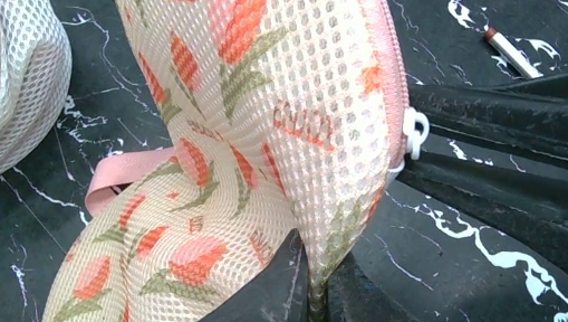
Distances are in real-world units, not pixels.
What's the as-the-crow-flies distance from the spot at (x=536, y=254) to the spot at (x=426, y=144)? Roughly is fine.
=> 110 millimetres
distance camera the spot at (x=536, y=254)
Roughly is fine.
=> 324 millimetres
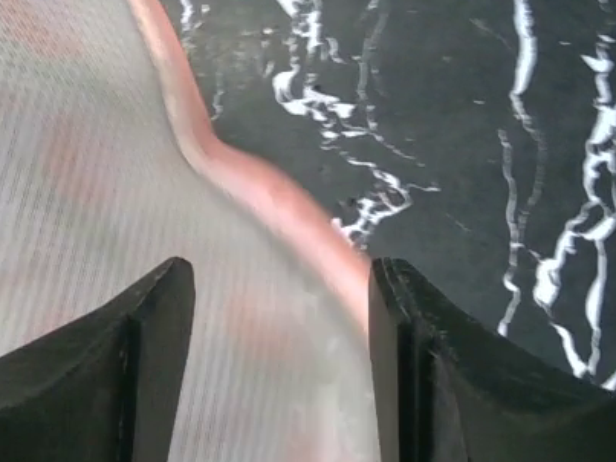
What's the as-the-crow-flies distance from the spot at (x=311, y=138) to the spot at (x=274, y=193)? Roughly is fine.
=> 25 millimetres
distance camera the spot at (x=274, y=193)
Roughly is fine.
=> 234 millimetres
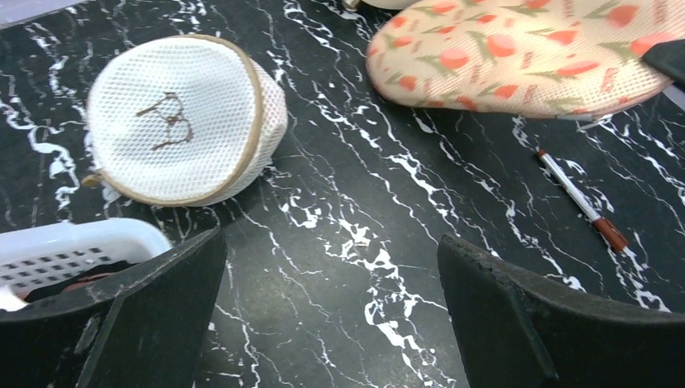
What's the as-the-crow-flies distance from the spot at (x=89, y=298) to the spot at (x=418, y=79)? Roughly is fine.
=> 353 millimetres
distance camera the spot at (x=89, y=298)
Roughly is fine.
=> 77 millimetres
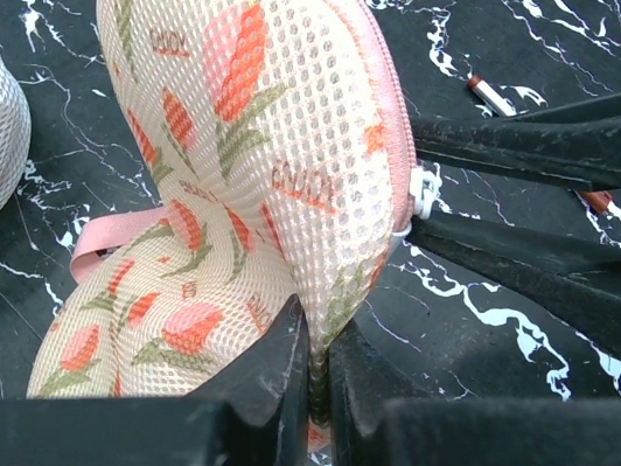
What's the as-the-crow-flies distance from the spot at (x=158, y=160) to the spot at (x=467, y=262)? Roughly is fine.
=> 104 millimetres
distance camera the spot at (x=534, y=318)
Roughly is fine.
=> 338 millimetres
